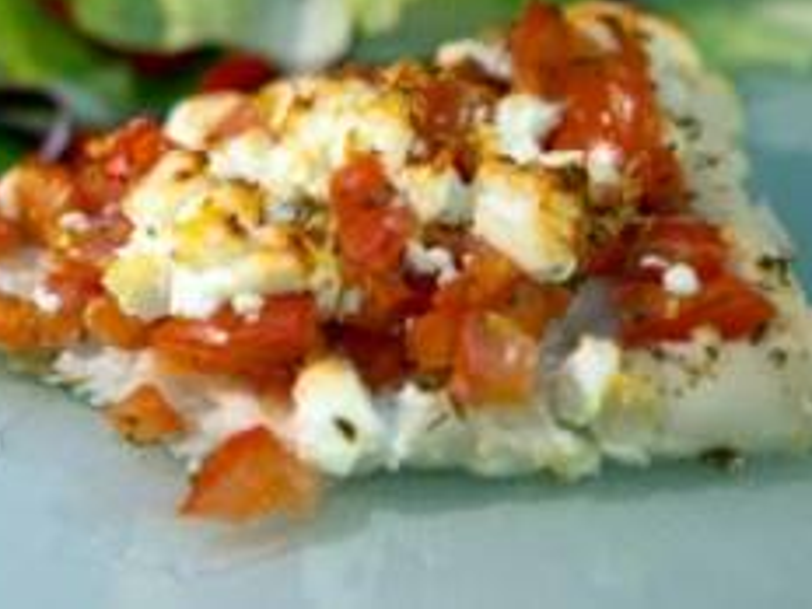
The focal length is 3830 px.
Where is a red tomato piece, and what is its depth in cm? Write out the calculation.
Pixel: (246, 341)
Endpoints: (155, 348), (320, 334)
Span in pixels = sqrt((320 - 155)^2 + (348 - 334)^2) = 166 px
Actual span: about 1.8 cm
Distance = focal length * actual span / span in pixels = 3830 * 1.8 / 166 = 41.5 cm
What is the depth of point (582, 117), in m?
0.441
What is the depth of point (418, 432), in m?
0.411
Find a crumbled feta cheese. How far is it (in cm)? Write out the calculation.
Pixel: (232, 281)
Endpoints: (173, 295), (299, 267)
Span in pixels = sqrt((299 - 173)^2 + (295 - 267)^2) = 129 px
Actual span: about 1.4 cm
Distance = focal length * actual span / span in pixels = 3830 * 1.4 / 129 = 41.6 cm
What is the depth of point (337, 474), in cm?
41.1
